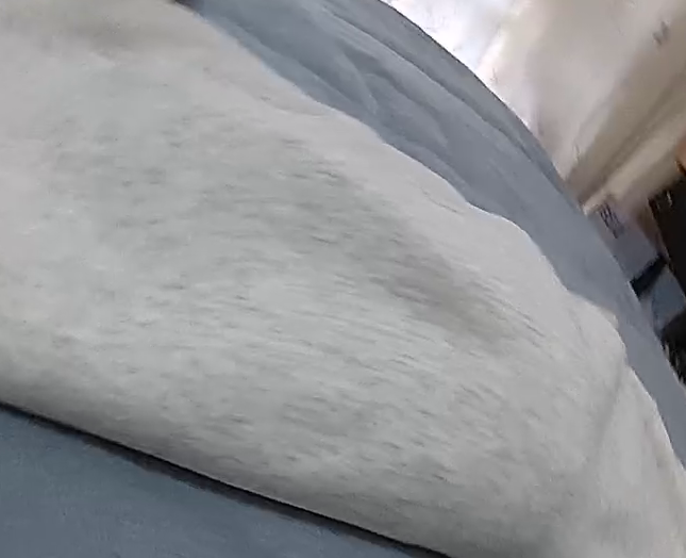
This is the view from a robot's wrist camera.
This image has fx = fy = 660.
<question>How much farther into the scene does the point at (43, 56) lie than the point at (48, 247)?</question>
<answer>7.0cm</answer>
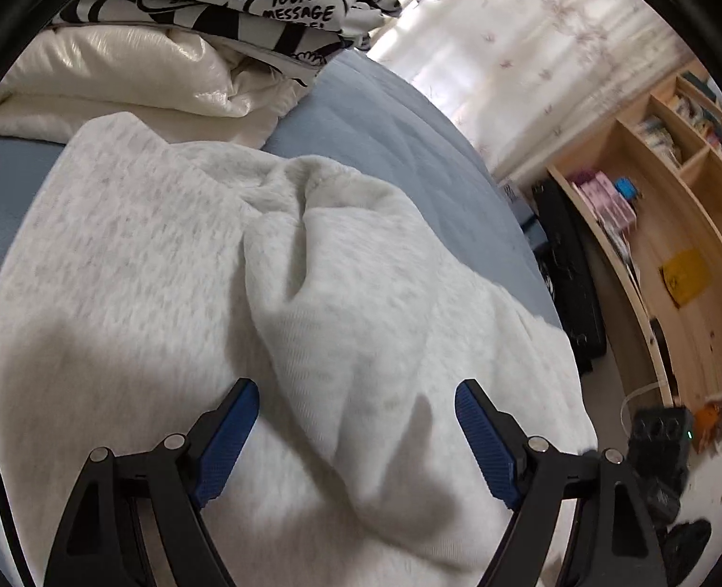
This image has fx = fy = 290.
<question>How much farther into the scene does the point at (288, 362) lie than the point at (135, 491)?</question>
<answer>6.3cm</answer>
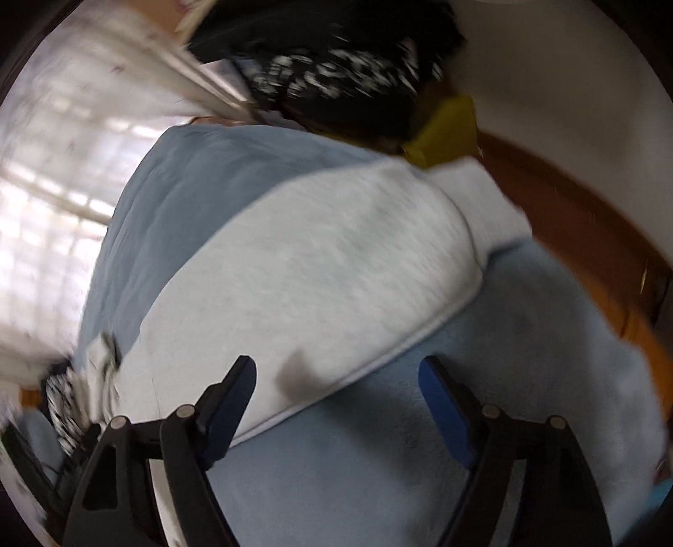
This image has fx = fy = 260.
<question>How much farther into the scene does the point at (509, 102) lie than the point at (333, 232)?</question>
<answer>26.6cm</answer>
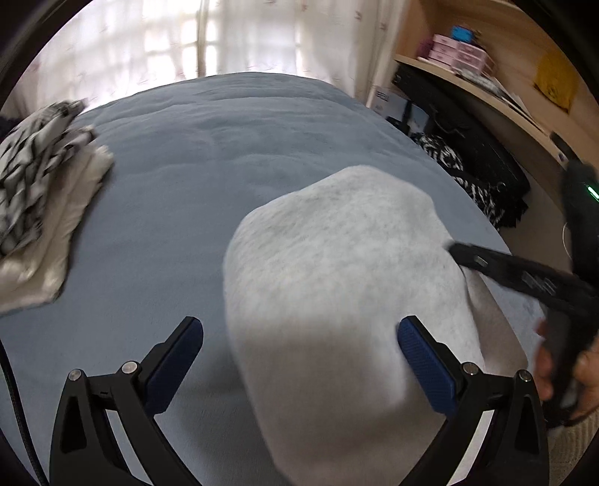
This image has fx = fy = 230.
<question>How much farther into the scene does the point at (310, 168) lie than the point at (246, 429)?</question>
<answer>22.5cm</answer>
